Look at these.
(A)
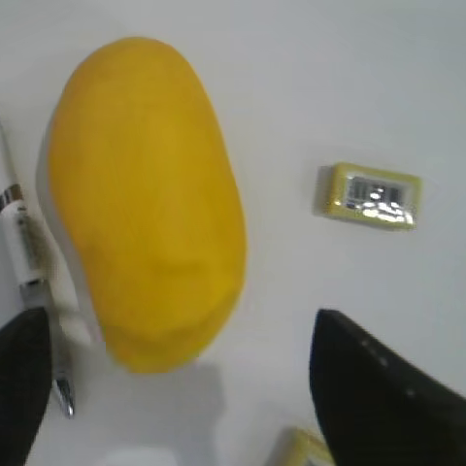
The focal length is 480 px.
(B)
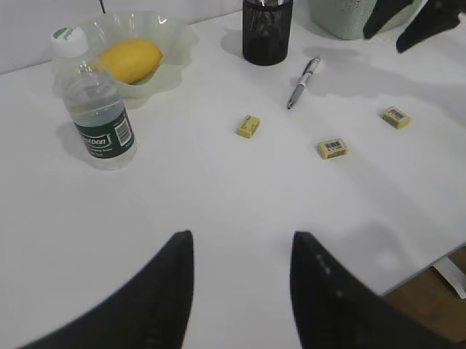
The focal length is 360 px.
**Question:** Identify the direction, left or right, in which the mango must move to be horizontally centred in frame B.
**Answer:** right

